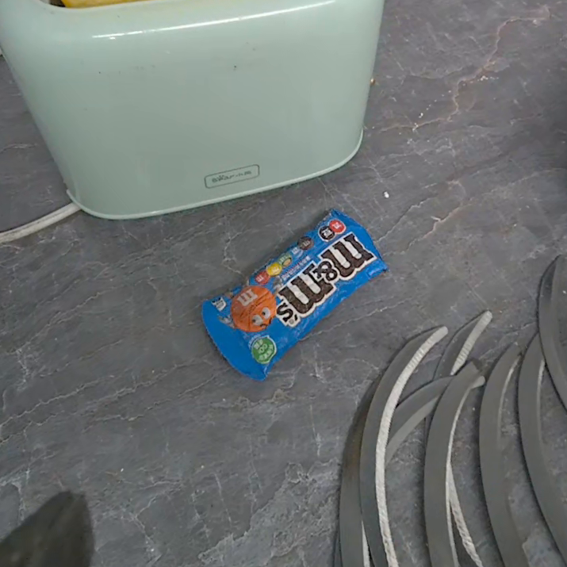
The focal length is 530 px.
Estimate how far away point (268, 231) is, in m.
0.400
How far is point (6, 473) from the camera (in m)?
0.304
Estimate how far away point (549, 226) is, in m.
0.425
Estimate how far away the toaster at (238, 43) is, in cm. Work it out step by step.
Real size ≈ 20.5 cm
Opposite edges: (11, 71), (379, 26)
Size in pixels = √((379 − 11)² + (71 − 26)²) = 371 px
Depth = focal length × real size ÷ size in pixels = 530 × 20.5 ÷ 371 = 29.3 cm
